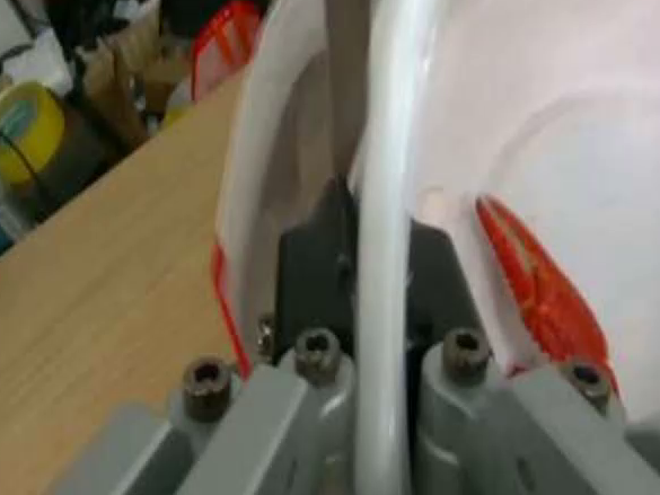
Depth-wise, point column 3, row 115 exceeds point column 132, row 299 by 33.1 centimetres.
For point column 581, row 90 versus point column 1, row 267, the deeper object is point column 1, row 267.
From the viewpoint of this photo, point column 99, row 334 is 51.1 centimetres away.
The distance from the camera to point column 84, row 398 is 48.2 centimetres.
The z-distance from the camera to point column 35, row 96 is 83.2 centimetres.
